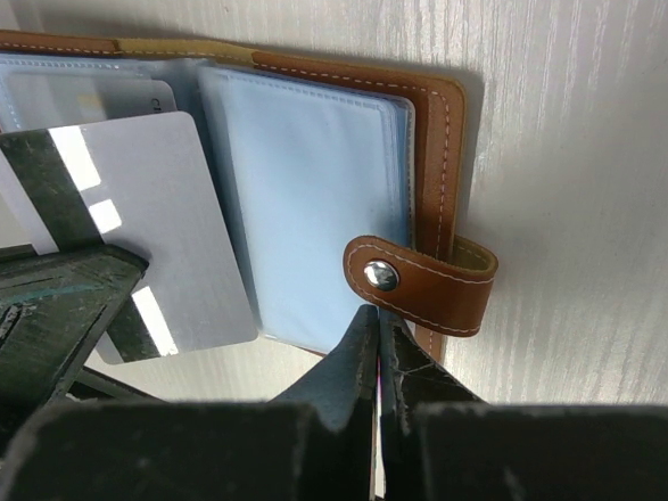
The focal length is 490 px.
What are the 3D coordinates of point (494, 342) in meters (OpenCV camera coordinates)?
(0.048, 0.027, 0.142)

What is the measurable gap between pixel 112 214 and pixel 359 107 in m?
0.081

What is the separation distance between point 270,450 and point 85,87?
0.145 m

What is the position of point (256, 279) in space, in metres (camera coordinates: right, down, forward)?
(-0.026, 0.010, 0.171)

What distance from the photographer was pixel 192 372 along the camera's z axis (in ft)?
0.810

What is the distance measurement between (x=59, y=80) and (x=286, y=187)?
7.2 cm

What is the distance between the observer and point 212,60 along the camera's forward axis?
0.136 m

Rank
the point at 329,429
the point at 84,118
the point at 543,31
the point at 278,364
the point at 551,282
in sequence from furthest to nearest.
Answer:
the point at 278,364
the point at 84,118
the point at 551,282
the point at 543,31
the point at 329,429

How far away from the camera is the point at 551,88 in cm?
10.0

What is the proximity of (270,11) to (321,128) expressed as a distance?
32mm

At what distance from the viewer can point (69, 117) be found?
15.4 centimetres

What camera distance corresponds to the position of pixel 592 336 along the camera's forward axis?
124mm

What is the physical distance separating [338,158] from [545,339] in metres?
0.075

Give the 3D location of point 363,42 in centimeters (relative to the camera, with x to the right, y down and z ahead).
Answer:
(0.7, -4.9, 11.7)

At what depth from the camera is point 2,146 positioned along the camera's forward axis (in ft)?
0.443

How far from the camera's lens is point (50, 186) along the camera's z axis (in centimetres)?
14.2

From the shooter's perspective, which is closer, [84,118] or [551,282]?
[551,282]

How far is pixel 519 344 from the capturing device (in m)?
0.137

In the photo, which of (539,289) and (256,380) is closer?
(539,289)

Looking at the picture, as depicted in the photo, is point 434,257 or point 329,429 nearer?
point 329,429

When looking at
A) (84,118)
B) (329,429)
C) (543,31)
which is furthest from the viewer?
(84,118)

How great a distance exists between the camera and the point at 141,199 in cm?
14.8
